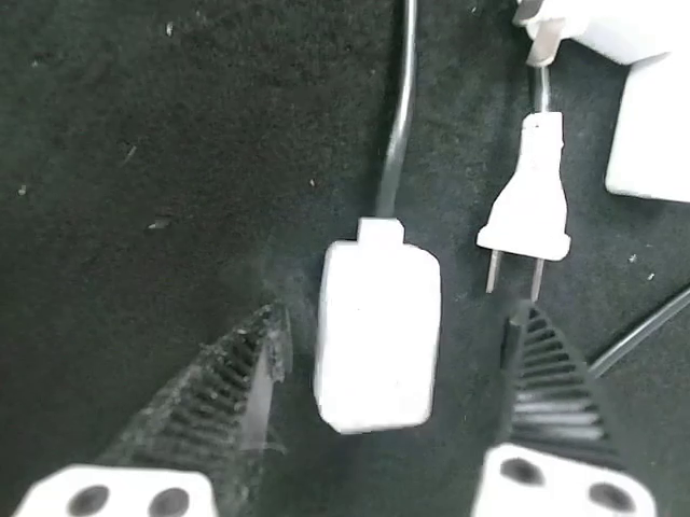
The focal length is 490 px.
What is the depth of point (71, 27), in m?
0.117
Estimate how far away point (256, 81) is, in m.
0.128
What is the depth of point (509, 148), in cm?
14.7
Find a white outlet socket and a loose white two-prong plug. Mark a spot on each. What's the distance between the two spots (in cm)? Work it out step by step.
White outlet socket: pixel (378, 335), depth ≈ 12.2 cm
Loose white two-prong plug: pixel (527, 210), depth ≈ 13.6 cm
Gap in the image plane ≈ 5.3 cm
Depth gap = 13.6 - 12.2 = 1.4 cm
Straight-line distance = sqrt(gap in the image plane^2 + depth gap^2) = sqrt(5.3^2 + 1.4^2) = 5.5 cm
